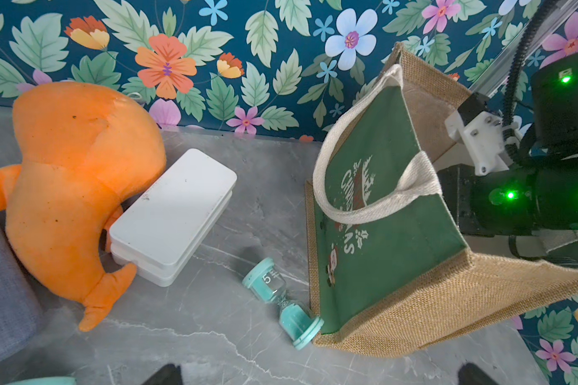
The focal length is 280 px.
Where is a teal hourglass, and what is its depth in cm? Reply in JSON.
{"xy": [282, 303], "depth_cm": 33.5}
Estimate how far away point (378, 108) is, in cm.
28.5
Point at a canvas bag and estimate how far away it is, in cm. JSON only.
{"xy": [437, 296], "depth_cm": 25.4}
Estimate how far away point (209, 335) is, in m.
0.300
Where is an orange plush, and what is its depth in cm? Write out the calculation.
Location: (75, 174)
Edges: (40, 282), (111, 89)
Span in the image = √((111 - 40)² + (282 - 89)²) = 206 px
True span ≈ 17.9 cm
Distance = focal length · true span / span in the image = 280 · 17.9 / 206 = 24.3 cm
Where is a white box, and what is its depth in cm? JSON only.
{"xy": [173, 213], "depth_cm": 29.2}
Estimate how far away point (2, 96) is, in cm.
32.6
